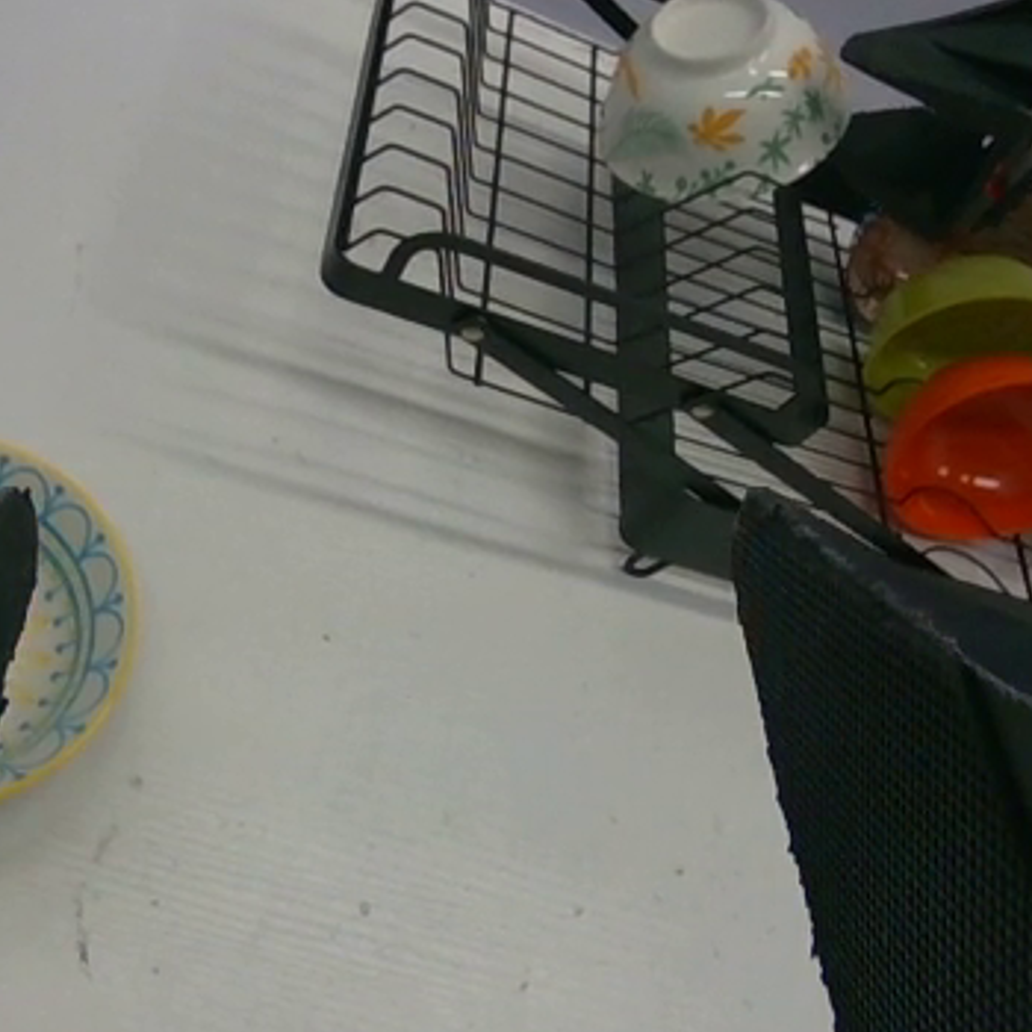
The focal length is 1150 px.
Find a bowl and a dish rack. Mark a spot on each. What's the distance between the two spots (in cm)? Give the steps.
Bowl: at (726, 101), depth ≈ 50.0 cm
Dish rack: at (490, 258), depth ≈ 40.2 cm
Gap across the image ≈ 13.3 cm
Depth gap = 50.0 - 40.2 = 9.8 cm
Straight-line distance = √(gap across the image² + depth gap²) = √(13.3² + 9.8²) = 16.5 cm
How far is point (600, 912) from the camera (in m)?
0.44
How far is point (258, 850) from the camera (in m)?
0.40
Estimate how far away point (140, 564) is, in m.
0.44
